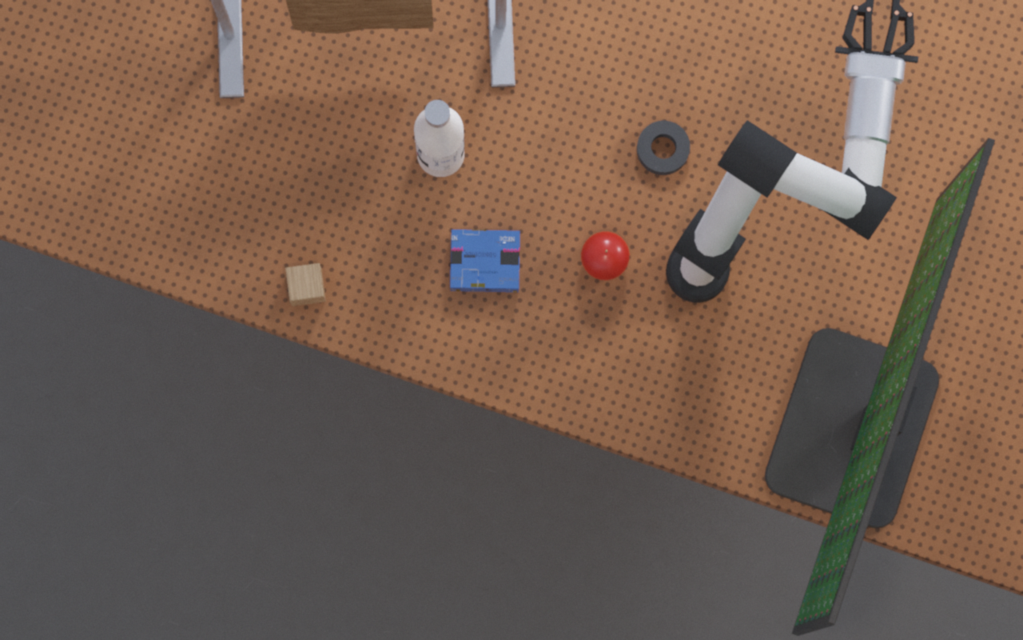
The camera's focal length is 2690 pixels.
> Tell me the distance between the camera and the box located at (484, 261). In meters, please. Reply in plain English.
Looking through the camera, the box located at (484, 261) is about 3.35 m away.
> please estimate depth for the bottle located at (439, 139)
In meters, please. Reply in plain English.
The bottle located at (439, 139) appears at a camera distance of 3.23 m.
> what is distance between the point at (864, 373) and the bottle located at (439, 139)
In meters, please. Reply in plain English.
The vector from the point at (864, 373) to the bottle located at (439, 139) has a length of 0.61 m.
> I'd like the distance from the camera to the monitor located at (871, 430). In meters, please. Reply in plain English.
The distance between the camera and the monitor located at (871, 430) comes out to 3.05 m.
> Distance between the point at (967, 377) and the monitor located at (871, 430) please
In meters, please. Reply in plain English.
The Euclidean distance from the point at (967, 377) to the monitor located at (871, 430) measures 0.35 m.
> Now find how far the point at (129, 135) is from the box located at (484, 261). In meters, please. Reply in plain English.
The actual distance between the box located at (484, 261) and the point at (129, 135) is close to 0.48 m.
